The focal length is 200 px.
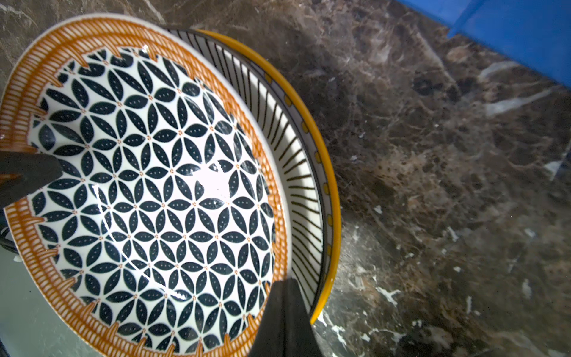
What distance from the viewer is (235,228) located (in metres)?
0.13

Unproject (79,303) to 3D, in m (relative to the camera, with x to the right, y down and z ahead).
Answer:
(-0.156, 0.089, 0.150)

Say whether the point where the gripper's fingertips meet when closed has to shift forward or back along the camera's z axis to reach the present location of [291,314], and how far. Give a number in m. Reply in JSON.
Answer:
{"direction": "back", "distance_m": 0.024}

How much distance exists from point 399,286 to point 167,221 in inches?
6.55

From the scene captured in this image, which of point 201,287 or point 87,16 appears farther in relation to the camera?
point 201,287

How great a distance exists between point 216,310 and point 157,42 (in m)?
0.16

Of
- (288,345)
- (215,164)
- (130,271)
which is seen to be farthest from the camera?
(130,271)

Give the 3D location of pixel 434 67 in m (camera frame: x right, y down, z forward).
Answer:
(0.078, -0.053, 0.104)

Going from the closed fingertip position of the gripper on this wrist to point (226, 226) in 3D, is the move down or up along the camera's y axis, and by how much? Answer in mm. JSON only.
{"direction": "up", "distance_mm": 19}

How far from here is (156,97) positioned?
0.12 m

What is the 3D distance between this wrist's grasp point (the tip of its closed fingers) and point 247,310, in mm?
48

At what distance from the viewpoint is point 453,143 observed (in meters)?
0.11

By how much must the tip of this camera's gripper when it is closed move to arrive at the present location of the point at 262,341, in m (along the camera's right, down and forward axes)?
(-0.006, -0.004, -0.034)

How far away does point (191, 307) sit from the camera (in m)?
0.15

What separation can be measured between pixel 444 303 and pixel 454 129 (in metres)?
0.10

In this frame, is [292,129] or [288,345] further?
[292,129]

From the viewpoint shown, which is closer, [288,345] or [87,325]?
[288,345]

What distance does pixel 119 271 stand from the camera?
0.529 feet

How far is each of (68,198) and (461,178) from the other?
0.879ft

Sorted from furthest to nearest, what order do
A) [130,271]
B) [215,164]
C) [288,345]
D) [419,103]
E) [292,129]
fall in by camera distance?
[130,271] > [215,164] > [419,103] > [292,129] > [288,345]

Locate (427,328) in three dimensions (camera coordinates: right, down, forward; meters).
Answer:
(0.089, 0.089, 0.125)

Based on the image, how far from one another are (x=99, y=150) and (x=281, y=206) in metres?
0.15

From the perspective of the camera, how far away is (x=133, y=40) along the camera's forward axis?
0.10 metres

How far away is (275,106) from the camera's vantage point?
8.7cm

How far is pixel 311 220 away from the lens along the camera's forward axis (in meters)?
0.09

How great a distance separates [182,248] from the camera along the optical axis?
0.15 metres

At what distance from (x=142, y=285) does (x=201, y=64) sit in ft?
0.55
